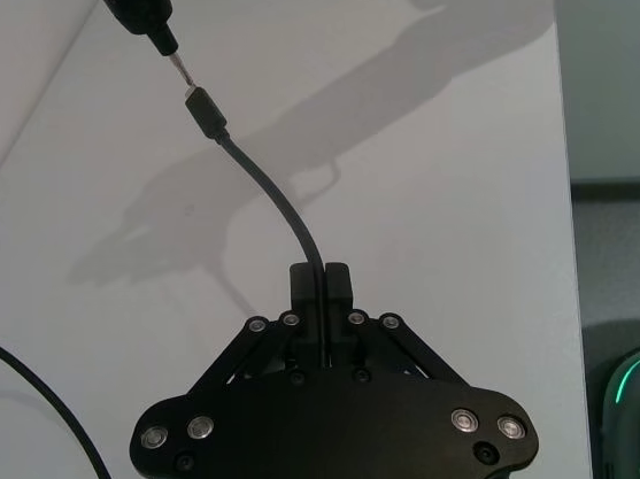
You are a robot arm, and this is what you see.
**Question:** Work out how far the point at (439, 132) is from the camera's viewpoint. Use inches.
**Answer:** Estimated at 12.8 in.

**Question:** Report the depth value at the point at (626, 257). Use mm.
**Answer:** About 1097 mm from the camera.

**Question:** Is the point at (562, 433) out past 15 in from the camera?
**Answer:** no

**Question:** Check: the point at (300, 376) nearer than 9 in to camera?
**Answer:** yes

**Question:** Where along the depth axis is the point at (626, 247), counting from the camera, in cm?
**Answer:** Close to 111.1 cm.

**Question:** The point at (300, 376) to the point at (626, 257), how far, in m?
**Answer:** Just about 1.223 m.

